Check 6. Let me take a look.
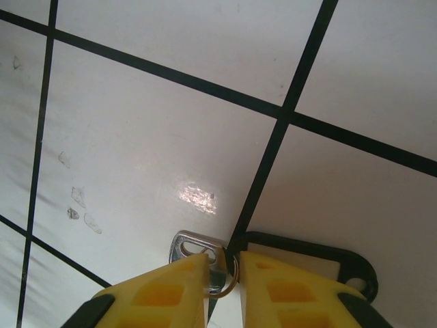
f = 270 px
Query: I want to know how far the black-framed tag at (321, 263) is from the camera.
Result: Around 8.7 centimeters.
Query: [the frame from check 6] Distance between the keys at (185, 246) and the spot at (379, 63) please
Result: About 8.8 centimeters.
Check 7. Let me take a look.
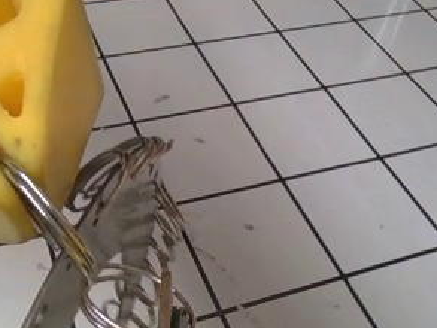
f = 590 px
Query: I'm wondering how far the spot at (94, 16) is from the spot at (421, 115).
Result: About 35.1 centimeters.
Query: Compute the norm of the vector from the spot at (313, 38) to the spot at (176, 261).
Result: My estimate is 33.9 centimeters.
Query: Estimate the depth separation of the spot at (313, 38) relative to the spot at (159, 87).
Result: Around 9.4 centimeters, I think.
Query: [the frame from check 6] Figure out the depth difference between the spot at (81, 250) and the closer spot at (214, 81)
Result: Around 3.8 centimeters, I think.
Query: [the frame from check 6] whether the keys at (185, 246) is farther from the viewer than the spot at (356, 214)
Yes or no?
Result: yes
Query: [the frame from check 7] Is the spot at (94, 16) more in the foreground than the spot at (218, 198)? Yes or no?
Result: no
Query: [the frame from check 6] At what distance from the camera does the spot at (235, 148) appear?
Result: Close to 9.1 centimeters.
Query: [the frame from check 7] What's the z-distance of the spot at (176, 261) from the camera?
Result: The camera is 43.3 centimeters from the spot at (176, 261).
